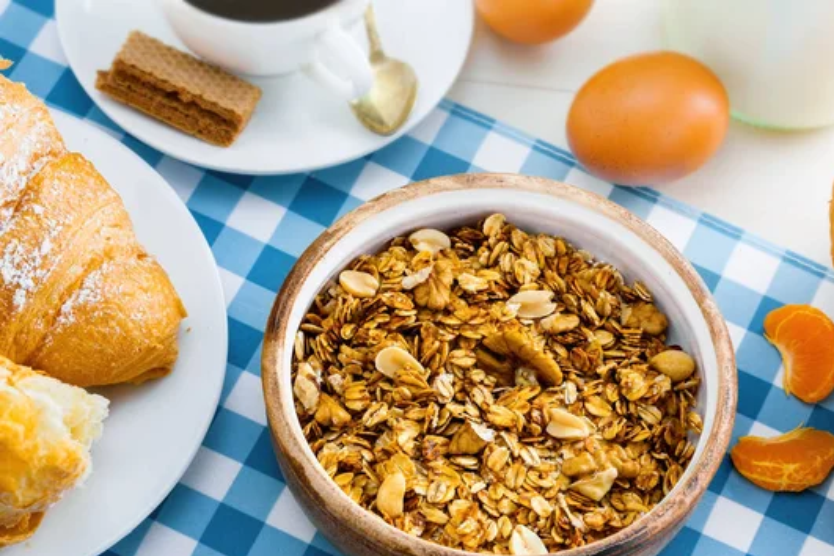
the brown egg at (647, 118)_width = 0.05 metres.
